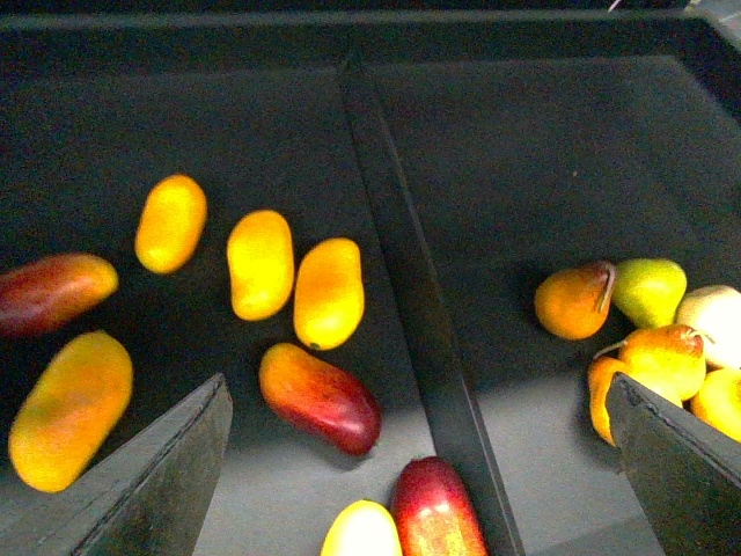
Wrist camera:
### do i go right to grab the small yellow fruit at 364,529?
Nope

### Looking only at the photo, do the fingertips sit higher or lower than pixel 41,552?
Higher

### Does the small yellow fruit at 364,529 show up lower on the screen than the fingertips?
Yep

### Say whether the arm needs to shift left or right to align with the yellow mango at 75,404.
Left!

